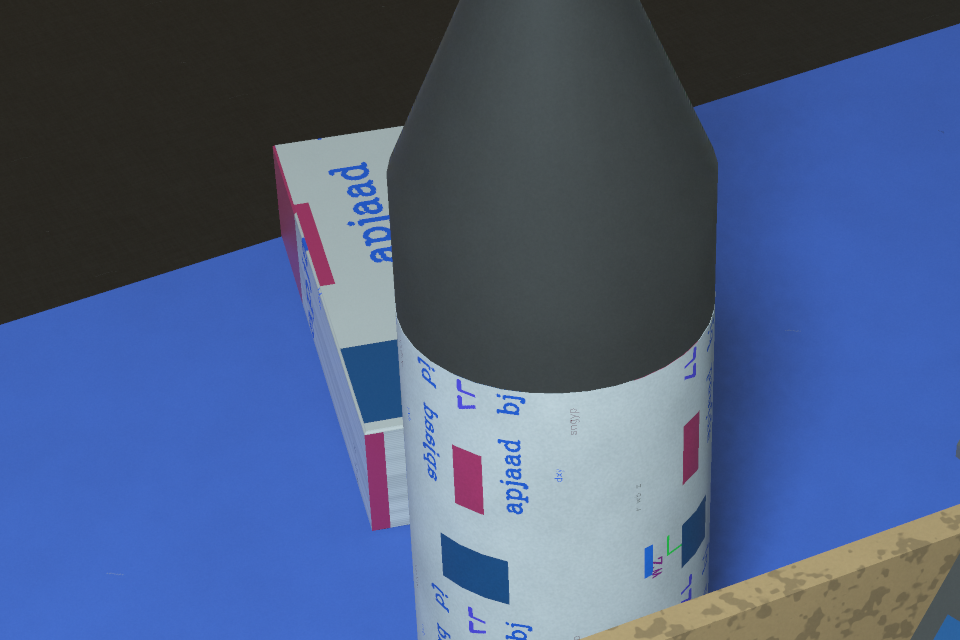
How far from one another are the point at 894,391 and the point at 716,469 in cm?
7.1

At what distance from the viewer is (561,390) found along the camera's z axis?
0.554 metres

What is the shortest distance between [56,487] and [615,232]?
11.63 inches

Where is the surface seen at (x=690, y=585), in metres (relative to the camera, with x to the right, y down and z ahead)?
(0.052, 0.066, 0.611)

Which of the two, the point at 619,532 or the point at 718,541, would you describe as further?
the point at 718,541

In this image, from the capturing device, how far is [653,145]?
536mm

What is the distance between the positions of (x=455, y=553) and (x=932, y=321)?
28.5 cm

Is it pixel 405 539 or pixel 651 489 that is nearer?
pixel 651 489

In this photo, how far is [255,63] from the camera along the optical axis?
2.351 meters

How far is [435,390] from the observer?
0.570m

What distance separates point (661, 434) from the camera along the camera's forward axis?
1.876 feet

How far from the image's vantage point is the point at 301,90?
230.7 centimetres

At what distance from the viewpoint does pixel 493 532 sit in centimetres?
58.3

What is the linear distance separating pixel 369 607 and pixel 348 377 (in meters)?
0.072

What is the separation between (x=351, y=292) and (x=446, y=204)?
0.811ft

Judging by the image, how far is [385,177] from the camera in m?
0.839

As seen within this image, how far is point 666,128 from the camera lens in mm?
540

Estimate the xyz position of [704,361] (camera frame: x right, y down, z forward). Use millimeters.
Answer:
(53, 10, 577)

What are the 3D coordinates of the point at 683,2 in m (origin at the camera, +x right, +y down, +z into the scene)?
(0.200, -0.312, 2.419)

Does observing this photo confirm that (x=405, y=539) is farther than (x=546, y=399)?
Yes

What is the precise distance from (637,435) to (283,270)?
0.318m
